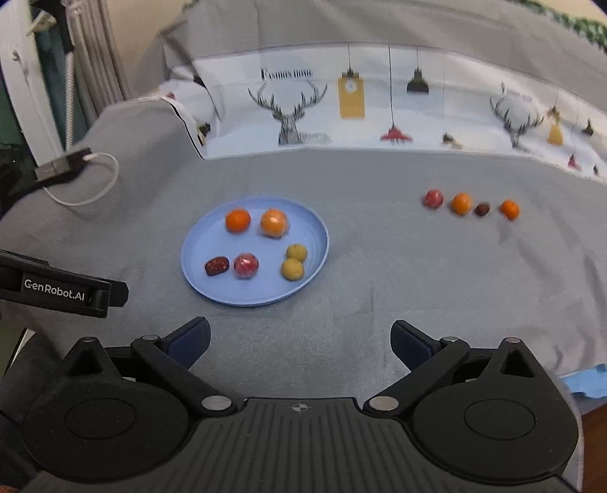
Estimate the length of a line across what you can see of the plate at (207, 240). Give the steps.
Real span ≈ 19.9 cm
Edge pixels: (181, 258), (329, 244)
Apparent span = √((329 − 181)² + (258 − 244)²) = 149 px
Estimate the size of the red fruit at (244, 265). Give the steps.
Real span ≈ 3.2 cm
Edge pixels: (236, 274), (255, 256)
Apparent span = √((255 − 236)² + (274 − 256)²) = 26 px
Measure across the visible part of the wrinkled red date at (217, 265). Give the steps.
Real span ≈ 3.4 cm
Edge pixels: (205, 270), (229, 261)
Apparent span = √((229 − 205)² + (270 − 261)²) = 26 px
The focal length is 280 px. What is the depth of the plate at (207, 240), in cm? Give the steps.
Depth = focal length × real span / apparent span = 280 × 19.9 / 149 = 37.4 cm
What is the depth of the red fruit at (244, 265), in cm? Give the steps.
Depth = focal length × real span / apparent span = 280 × 3.2 / 26 = 34.5 cm
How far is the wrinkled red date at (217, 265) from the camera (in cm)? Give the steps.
Depth = focal length × real span / apparent span = 280 × 3.4 / 26 = 36.6 cm
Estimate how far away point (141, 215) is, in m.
0.414
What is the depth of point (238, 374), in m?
0.273
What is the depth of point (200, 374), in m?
0.273
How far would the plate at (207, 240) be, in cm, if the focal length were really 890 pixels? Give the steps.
Depth = focal length × real span / apparent span = 890 × 19.9 / 149 = 118.9 cm
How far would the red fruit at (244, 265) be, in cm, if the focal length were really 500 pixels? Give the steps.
Depth = focal length × real span / apparent span = 500 × 3.2 / 26 = 61.5 cm
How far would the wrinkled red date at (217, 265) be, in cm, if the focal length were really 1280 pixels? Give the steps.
Depth = focal length × real span / apparent span = 1280 × 3.4 / 26 = 167.4 cm
